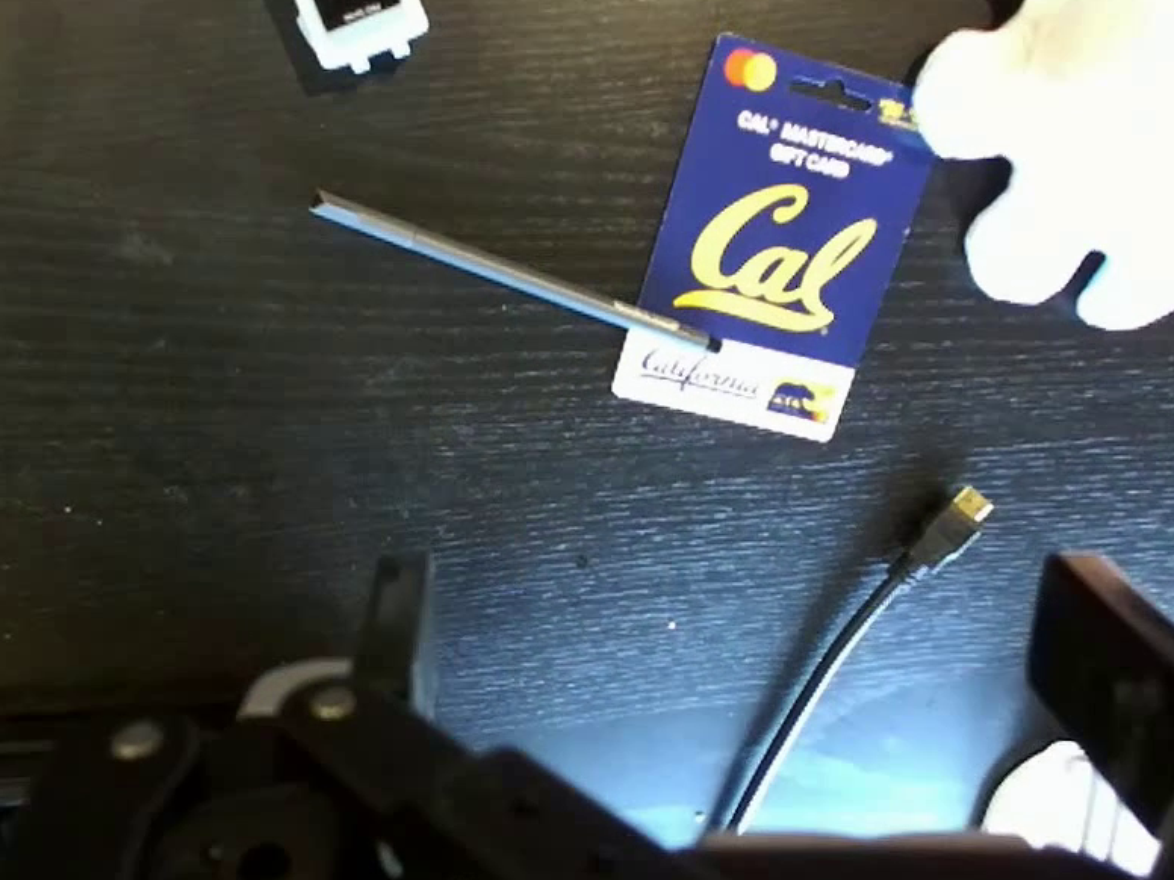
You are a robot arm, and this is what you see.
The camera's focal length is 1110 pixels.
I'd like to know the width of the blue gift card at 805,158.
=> That'd be about 0.091 m.
